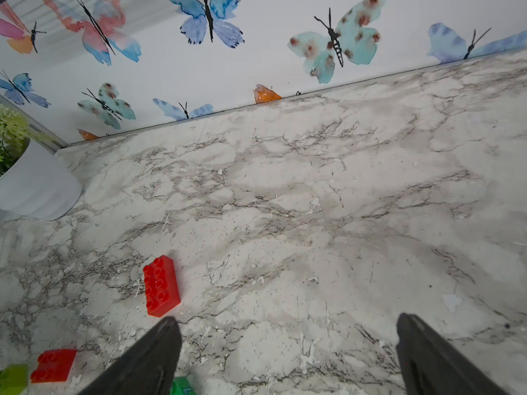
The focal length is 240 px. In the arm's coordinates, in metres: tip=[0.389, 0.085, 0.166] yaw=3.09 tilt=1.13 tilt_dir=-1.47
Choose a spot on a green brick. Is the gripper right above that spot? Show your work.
Green brick: at (9, 383)
Going straight down, the gripper lands at: (337, 363)
Offset right in the image: about -0.406 m
Offset up in the image: about -0.016 m
Image right, in the arm's axes = (cos(yaw), sin(yaw)) = (cos(3.09), sin(3.09)) = (-0.999, 0.052)
Image up, in the arm's axes = (-sin(yaw), cos(yaw)) = (-0.052, -0.999)
Move = offset right * image right + offset up * image up = -0.406 * (-0.999, 0.052) + (-0.016) * (-0.052, -0.999) = (0.406, -0.005) m
Target = tip + move = (0.389, 0.085) + (0.406, -0.005) = (0.795, 0.080) m
Length of the move = sqrt(0.406^2 + (-0.005)^2) = 0.406 m
Lined up (within 0.02 m)? 0.406 >= 0.02, so no
